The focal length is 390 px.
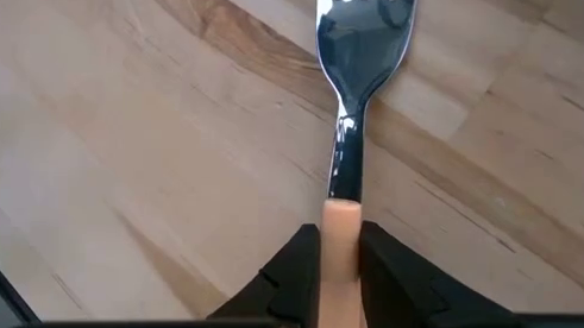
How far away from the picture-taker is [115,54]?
0.153 m

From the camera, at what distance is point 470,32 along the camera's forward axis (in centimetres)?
8.9

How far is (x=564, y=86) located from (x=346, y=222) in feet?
0.193

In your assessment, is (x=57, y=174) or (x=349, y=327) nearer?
(x=349, y=327)

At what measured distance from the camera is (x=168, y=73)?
14.1 cm

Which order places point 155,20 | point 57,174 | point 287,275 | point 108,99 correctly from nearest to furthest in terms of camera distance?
point 287,275 < point 155,20 < point 108,99 < point 57,174

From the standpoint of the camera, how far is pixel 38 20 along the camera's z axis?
174 mm

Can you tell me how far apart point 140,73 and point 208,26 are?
1.50 inches

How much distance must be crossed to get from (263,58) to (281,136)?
0.95 inches

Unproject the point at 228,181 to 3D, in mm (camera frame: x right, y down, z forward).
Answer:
(-22, 6, 137)

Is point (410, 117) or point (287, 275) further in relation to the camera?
point (410, 117)

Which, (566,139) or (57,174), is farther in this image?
(57,174)

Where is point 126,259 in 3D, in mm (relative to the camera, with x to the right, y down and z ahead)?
(-76, 44, 179)

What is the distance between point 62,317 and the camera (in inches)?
8.84

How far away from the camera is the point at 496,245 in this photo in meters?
0.095

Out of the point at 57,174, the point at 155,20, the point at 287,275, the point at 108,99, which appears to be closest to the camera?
the point at 287,275

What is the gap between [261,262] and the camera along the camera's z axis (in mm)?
137

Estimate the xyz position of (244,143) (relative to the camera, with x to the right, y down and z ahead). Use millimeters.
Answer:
(-16, -7, 130)

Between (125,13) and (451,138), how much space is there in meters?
0.124

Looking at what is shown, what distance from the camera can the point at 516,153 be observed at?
89 millimetres

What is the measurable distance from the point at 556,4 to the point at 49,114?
201 mm

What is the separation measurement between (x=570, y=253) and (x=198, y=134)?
0.382 ft

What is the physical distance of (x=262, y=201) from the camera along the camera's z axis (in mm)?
131
